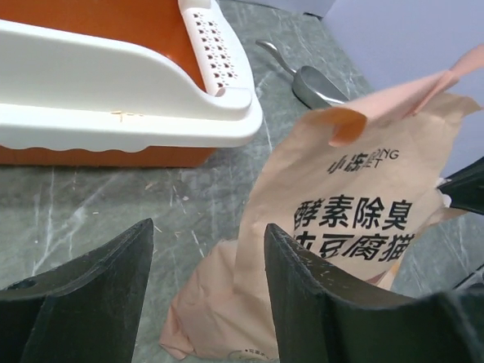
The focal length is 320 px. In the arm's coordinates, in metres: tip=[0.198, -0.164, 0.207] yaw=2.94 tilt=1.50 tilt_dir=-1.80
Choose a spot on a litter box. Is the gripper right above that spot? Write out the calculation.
Litter box: at (78, 78)
Spot straight below the gripper: (128, 319)
Error right in the image: about -0.089 m
Error up in the image: about 0.134 m
Image right, in the arm's axes = (cos(yaw), sin(yaw)) = (cos(2.94), sin(2.94)) = (-0.980, 0.200)
Image up, in the arm's axes = (-sin(yaw), cos(yaw)) = (-0.200, -0.980)
Move = error right * image right + error up * image up = -0.089 * (-0.980, 0.200) + 0.134 * (-0.200, -0.980) = (0.060, -0.149) m
Target = tip + move = (0.198, -0.164) + (0.060, -0.149) = (0.258, -0.313) m
Length of the move = sqrt(0.060^2 + (-0.149)^2) = 0.161 m
Lined up (within 0.02 m)? 0.161 >= 0.02, so no
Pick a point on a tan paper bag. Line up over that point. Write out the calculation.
Tan paper bag: at (348, 183)
Spot straight below the gripper: (128, 319)
Error right in the image: about 0.090 m
Error up in the image: about 0.049 m
Image right, in the arm's axes = (cos(yaw), sin(yaw)) = (cos(2.94), sin(2.94)) = (-0.980, 0.200)
Image up, in the arm's axes = (-sin(yaw), cos(yaw)) = (-0.200, -0.980)
Move = error right * image right + error up * image up = 0.090 * (-0.980, 0.200) + 0.049 * (-0.200, -0.980) = (-0.098, -0.030) m
Target = tip + move = (0.198, -0.164) + (-0.098, -0.030) = (0.100, -0.194) m
Length of the move = sqrt((-0.098)^2 + (-0.030)^2) = 0.102 m
Lined up before the move (within 0.02 m)? 0.102 >= 0.02, so no
